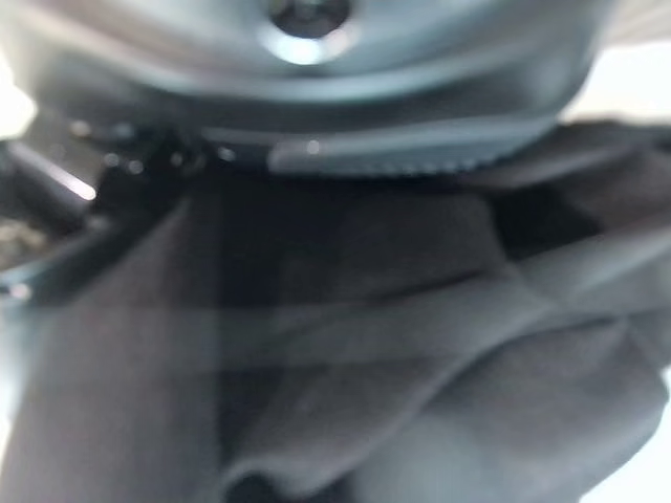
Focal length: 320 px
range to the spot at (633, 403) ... 0.07 m.
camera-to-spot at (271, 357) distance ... 0.06 m.
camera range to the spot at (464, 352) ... 0.07 m.
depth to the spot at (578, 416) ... 0.07 m.
